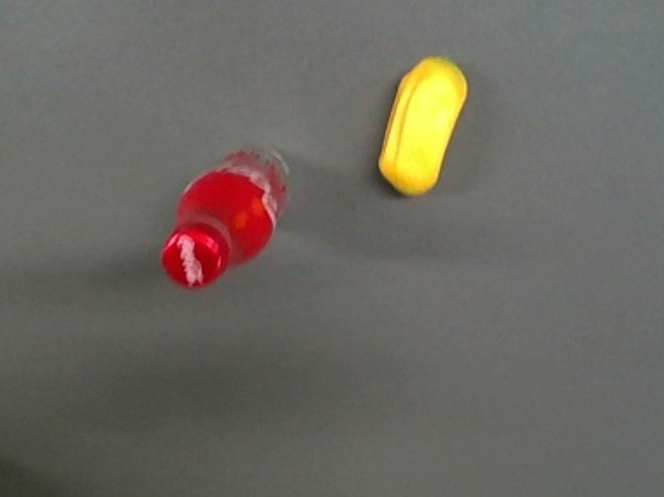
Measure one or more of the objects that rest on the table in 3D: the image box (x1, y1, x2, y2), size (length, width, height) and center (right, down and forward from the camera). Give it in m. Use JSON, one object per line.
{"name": "red soda bottle", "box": [161, 149, 287, 289], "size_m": [0.043, 0.041, 0.183], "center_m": [-0.048, -0.028, 0.373]}

